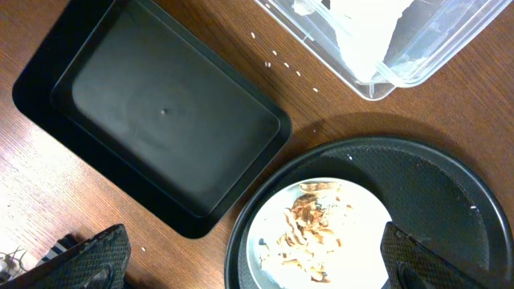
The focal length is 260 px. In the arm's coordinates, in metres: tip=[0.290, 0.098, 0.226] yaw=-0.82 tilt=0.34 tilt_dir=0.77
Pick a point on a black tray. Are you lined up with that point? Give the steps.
Black tray: at (127, 89)
Spot straight below the gripper: (258, 151)
Error right in the picture ~ -0.164 m
Error up in the picture ~ 0.075 m
Picture right, in the arm's axes = (cos(yaw), sin(yaw)) = (cos(-0.82), sin(-0.82)) = (0.682, -0.731)
Picture up, in the arm's axes = (-sin(yaw), cos(yaw)) = (0.731, 0.682)
Move = error right * picture right + error up * picture up = -0.164 * (0.682, -0.731) + 0.075 * (0.731, 0.682) = (-0.057, 0.171) m
Goal = tip + move = (0.290, 0.098) + (-0.057, 0.171) = (0.233, 0.269) m
Length of the move = sqrt((-0.057)**2 + 0.171**2) = 0.180 m
Lined up (within 0.02 m)? 0.180 >= 0.02, so no
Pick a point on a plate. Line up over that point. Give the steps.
Plate: at (359, 261)
Spot straight below the gripper: (258, 151)
Error right in the picture ~ 0.134 m
Error up in the picture ~ -0.145 m
Picture right, in the arm's axes = (cos(yaw), sin(yaw)) = (cos(-0.82), sin(-0.82)) = (0.682, -0.731)
Picture up, in the arm's axes = (-sin(yaw), cos(yaw)) = (0.731, 0.682)
Move = error right * picture right + error up * picture up = 0.134 * (0.682, -0.731) + (-0.145) * (0.731, 0.682) = (-0.015, -0.197) m
Goal = tip + move = (0.290, 0.098) + (-0.015, -0.197) = (0.275, -0.099) m
Length of the move = sqrt((-0.015)**2 + (-0.197)**2) = 0.198 m
Lined up to begin with (within 0.02 m)? 0.198 >= 0.02, so no
